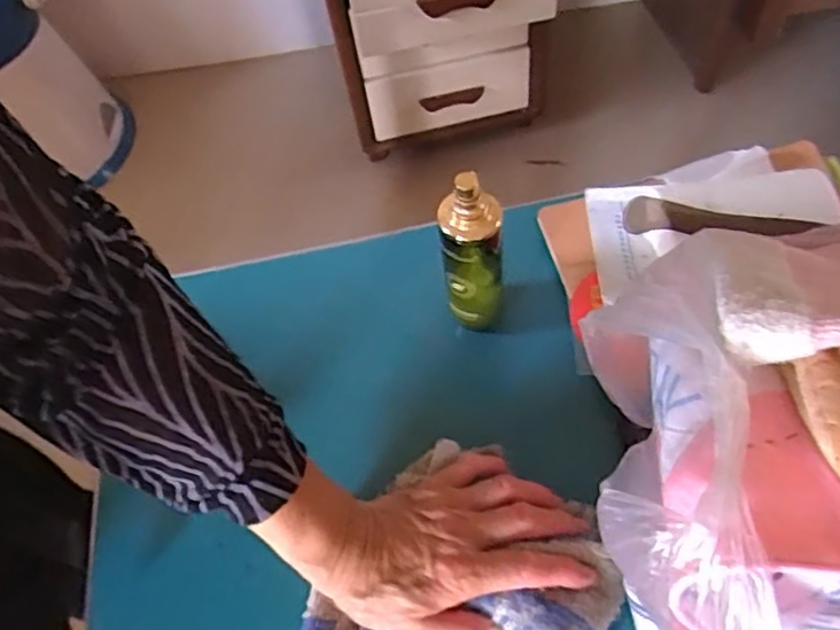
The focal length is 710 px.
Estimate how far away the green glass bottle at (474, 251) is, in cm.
52.3
